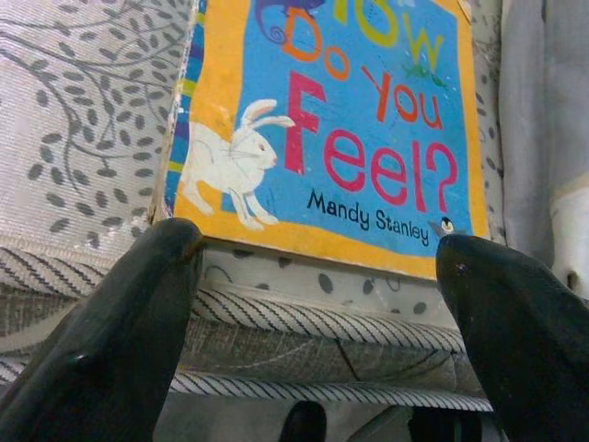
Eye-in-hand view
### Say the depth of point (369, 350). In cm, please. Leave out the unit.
13.7

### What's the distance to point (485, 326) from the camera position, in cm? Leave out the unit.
7.9

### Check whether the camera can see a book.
Yes.

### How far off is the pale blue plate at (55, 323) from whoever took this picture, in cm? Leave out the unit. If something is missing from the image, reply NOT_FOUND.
NOT_FOUND

